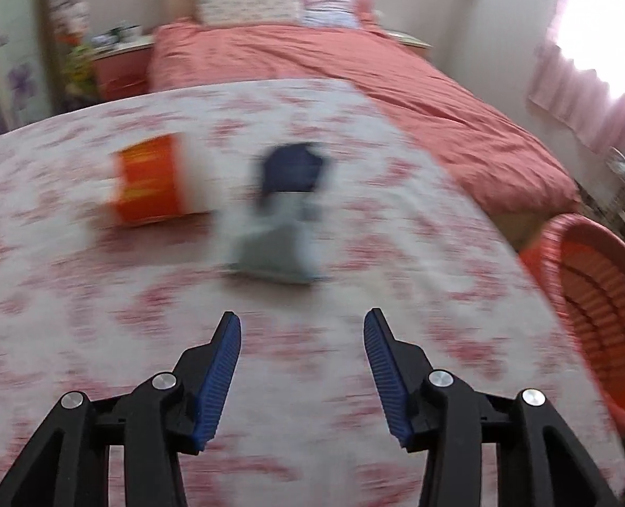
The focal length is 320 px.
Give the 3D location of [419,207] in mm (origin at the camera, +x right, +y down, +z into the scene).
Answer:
(88, -37, 254)

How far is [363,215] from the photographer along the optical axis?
0.24m

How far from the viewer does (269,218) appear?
18.4 cm

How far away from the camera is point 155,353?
0.15m

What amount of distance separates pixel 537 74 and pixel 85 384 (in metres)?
2.91

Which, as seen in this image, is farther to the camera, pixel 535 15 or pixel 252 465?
pixel 535 15

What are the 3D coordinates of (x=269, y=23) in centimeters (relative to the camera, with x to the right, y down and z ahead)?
(-26.1, -142.2, 163.0)

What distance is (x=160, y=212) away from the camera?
18.9 cm

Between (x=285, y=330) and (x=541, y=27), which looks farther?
(x=541, y=27)

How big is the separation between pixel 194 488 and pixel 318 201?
204mm

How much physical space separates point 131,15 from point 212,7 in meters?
0.61

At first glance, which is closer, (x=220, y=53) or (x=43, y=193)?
(x=43, y=193)

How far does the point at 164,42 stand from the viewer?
134.9cm

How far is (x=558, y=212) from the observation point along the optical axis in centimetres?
96.7

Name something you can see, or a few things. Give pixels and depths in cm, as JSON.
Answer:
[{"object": "floral tablecloth", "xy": [42, 316], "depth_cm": 14.6}]

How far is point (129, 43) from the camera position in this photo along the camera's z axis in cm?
142.7

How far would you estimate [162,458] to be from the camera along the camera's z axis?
50 millimetres

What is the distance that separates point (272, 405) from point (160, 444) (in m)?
0.10
